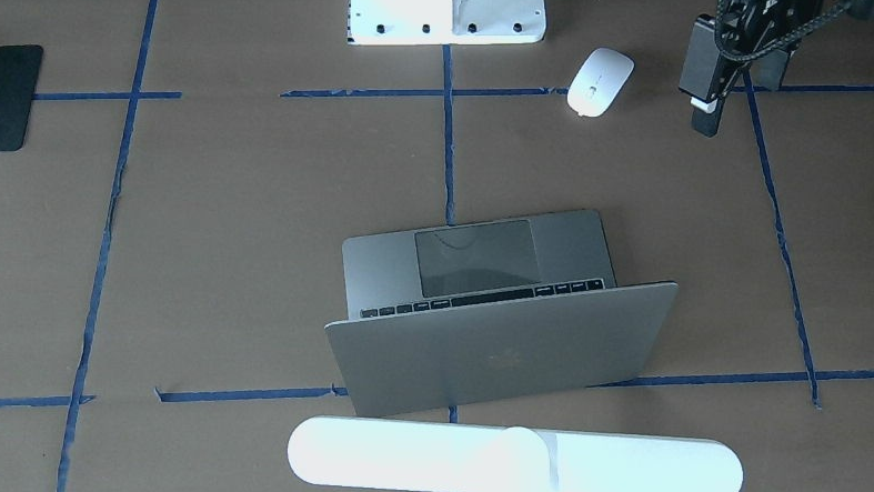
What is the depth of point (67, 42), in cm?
100.8
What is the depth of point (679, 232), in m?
0.928
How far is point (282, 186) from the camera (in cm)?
92.9
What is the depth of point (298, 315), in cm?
86.0
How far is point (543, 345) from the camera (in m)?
0.719
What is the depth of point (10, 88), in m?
0.976
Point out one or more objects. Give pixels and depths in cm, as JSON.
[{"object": "grey laptop", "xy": [458, 317], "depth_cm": 65.3}, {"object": "white computer mouse", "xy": [600, 79], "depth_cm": 98.6}]
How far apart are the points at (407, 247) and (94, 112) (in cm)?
44.3
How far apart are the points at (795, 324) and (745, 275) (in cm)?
8.0
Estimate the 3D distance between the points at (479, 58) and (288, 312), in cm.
42.6
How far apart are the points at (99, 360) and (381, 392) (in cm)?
32.9
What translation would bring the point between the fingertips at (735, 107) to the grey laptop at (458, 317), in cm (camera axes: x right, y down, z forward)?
-23.2, 17.5, 1.5
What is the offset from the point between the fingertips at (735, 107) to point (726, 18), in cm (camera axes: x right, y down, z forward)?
-3.6, -3.8, -9.9
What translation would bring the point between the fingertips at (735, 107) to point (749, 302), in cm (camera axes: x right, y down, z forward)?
9.2, 16.5, 25.3
